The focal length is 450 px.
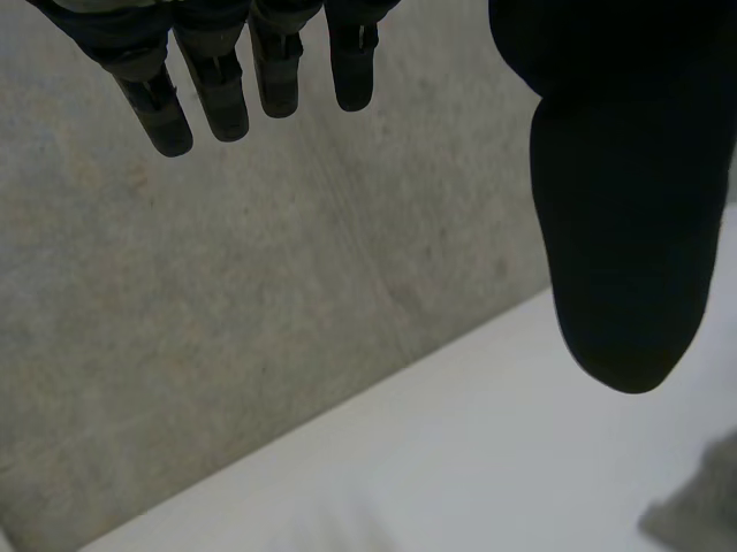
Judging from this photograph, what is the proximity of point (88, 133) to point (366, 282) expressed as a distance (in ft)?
1.393

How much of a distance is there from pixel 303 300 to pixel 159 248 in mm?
208

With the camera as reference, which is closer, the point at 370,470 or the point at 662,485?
the point at 662,485

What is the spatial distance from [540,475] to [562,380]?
5.96 inches

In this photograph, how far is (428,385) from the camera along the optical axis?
2.011 feet

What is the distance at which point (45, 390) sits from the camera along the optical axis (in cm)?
56.8

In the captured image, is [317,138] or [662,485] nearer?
[662,485]

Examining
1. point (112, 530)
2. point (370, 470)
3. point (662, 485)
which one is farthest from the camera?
point (112, 530)

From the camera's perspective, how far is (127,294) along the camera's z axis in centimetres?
59.5

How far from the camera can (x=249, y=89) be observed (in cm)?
64.0

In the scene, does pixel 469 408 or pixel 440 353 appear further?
pixel 440 353

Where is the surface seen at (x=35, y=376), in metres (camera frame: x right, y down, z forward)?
(-0.421, 0.122, 0.564)

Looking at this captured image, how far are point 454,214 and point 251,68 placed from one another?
37.7cm

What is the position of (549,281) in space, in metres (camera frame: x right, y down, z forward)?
(0.321, 0.002, 0.802)

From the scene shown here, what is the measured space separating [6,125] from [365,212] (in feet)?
1.548

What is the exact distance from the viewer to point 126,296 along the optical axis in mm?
595

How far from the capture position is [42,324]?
566mm

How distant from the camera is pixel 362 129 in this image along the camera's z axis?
2.273 ft

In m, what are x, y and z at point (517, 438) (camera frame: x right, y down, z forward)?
(0.136, 0.146, 0.412)

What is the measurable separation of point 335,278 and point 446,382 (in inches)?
8.73

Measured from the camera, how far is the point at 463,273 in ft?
2.455

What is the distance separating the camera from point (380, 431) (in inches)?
21.28

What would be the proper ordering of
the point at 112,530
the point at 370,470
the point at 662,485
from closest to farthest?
the point at 662,485 → the point at 370,470 → the point at 112,530
